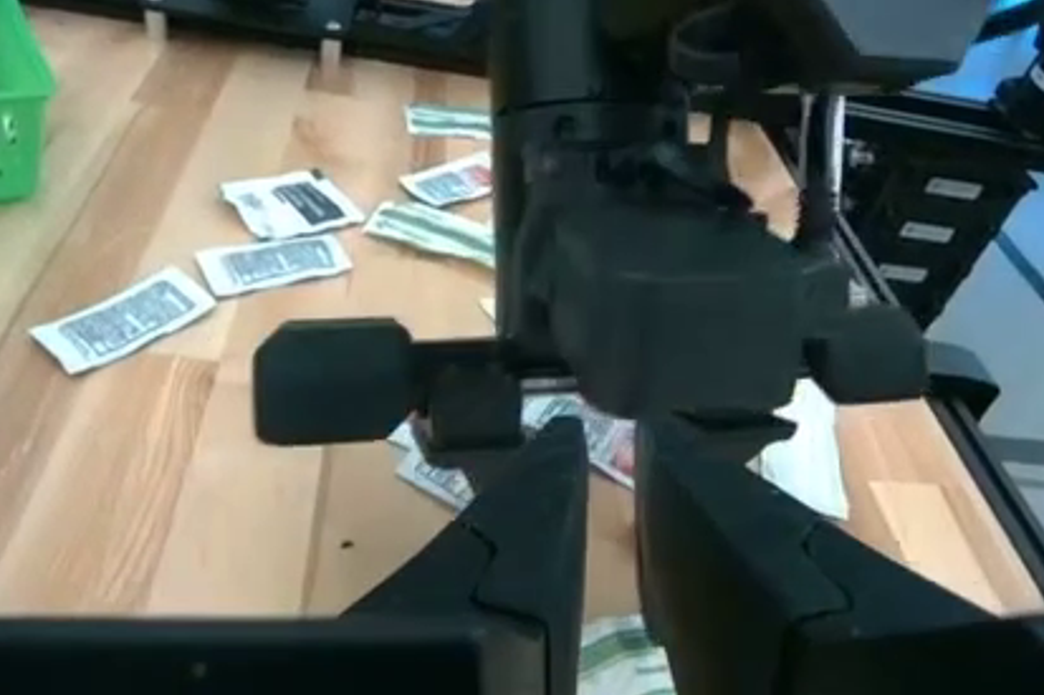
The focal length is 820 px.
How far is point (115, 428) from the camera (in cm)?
28.5
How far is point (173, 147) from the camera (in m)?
0.424
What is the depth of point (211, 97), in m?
0.471
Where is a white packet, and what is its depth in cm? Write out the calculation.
Position in the image: (112, 329)
Edge pixels: (54, 354), (201, 287)
Size in the image = √((201 − 54)² + (354 − 287)²) = 162 px
Real size ≈ 6.1 cm
Distance from the camera = focal length × real size ÷ size in the image = 820 × 6.1 ÷ 162 = 30.9 cm
